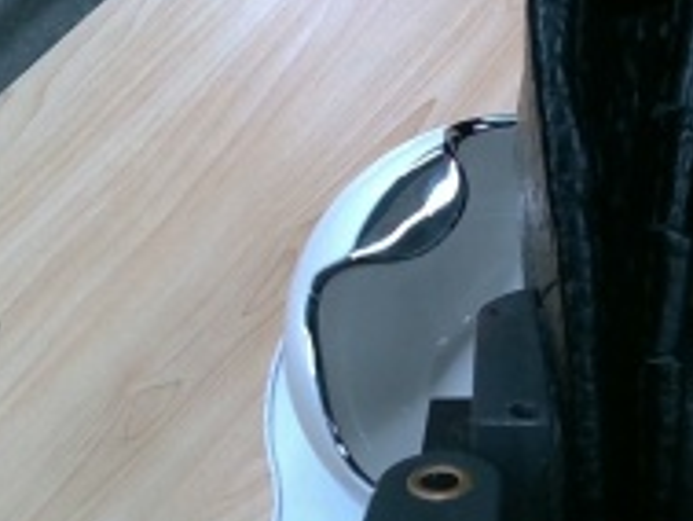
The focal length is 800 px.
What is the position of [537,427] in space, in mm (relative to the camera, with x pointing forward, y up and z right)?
(75, -16, 19)

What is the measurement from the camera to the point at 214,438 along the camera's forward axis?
0.334 metres

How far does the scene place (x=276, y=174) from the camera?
383 millimetres

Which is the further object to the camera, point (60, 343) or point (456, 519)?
point (60, 343)

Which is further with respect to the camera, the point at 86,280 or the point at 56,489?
the point at 86,280

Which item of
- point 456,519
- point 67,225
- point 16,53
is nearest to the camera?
point 456,519

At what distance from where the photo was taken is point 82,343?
37.0cm

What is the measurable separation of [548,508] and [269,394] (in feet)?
0.868

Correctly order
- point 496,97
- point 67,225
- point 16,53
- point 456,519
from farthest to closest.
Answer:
point 16,53, point 67,225, point 496,97, point 456,519

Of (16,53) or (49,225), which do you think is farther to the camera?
(16,53)

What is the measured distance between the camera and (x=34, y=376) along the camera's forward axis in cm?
36.8

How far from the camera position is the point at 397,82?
0.389 m

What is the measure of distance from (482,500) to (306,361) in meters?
0.157

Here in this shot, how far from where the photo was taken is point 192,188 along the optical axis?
0.391 meters

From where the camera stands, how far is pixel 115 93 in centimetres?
42.8

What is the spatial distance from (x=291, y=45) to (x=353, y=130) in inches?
2.47

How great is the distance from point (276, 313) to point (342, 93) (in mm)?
115

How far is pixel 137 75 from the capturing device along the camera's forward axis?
0.430 m

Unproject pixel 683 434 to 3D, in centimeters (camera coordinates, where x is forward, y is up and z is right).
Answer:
(7.2, -1.7, 3.3)

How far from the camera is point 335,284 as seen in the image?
223 millimetres

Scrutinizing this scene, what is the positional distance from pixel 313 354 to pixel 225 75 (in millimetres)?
231

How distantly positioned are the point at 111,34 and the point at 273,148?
0.394 ft

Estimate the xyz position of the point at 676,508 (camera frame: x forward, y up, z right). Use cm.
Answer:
(7.2, -2.4, 3.2)
